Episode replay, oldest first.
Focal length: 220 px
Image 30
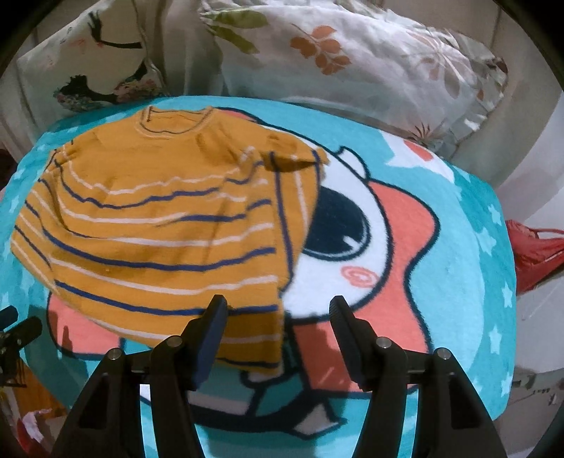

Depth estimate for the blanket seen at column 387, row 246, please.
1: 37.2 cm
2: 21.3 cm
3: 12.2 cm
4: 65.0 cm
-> 2
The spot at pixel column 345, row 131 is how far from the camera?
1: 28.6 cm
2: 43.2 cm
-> 1
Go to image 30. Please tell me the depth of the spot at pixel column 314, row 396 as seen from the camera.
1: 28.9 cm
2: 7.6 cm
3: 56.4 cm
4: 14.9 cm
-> 4
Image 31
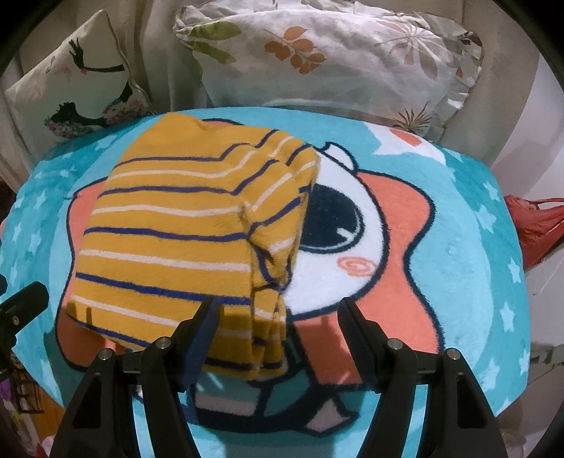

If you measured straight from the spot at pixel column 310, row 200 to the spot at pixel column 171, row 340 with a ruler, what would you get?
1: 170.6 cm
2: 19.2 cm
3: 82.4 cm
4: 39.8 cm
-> 2
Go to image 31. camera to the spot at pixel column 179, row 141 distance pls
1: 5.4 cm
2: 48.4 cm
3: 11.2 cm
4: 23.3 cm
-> 4
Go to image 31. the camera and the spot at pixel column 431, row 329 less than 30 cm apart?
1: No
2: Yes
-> 2
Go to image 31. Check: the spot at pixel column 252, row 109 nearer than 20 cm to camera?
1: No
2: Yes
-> 1
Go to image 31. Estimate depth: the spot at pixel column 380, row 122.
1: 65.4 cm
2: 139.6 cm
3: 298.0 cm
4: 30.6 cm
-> 4
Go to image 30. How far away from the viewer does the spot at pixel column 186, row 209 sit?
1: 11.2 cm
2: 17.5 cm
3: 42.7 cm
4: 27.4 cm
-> 2
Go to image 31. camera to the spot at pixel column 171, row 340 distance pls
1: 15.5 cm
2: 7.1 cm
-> 2
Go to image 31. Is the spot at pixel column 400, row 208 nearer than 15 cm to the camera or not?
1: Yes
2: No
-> 2
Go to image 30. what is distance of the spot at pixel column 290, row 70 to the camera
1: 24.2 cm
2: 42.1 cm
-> 1
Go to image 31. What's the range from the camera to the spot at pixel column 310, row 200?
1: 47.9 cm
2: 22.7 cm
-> 2
